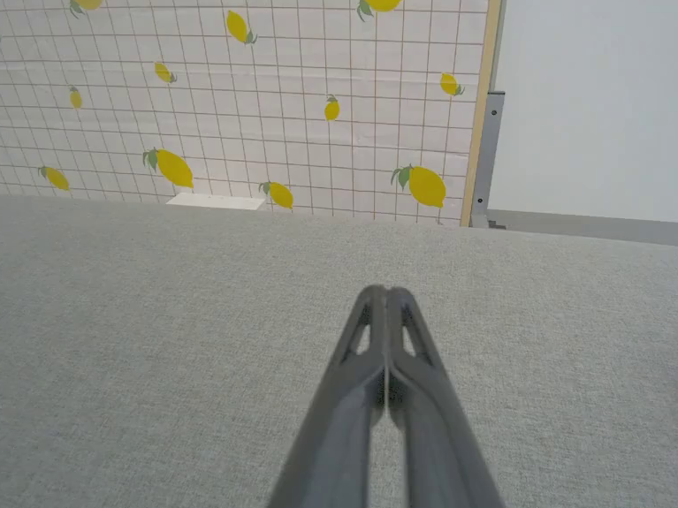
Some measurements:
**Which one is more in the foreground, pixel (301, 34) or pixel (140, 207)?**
pixel (140, 207)

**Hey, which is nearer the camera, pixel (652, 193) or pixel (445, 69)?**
pixel (445, 69)

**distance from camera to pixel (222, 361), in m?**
0.278 m

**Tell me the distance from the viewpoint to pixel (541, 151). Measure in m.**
1.010 m

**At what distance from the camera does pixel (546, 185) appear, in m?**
1.047 m

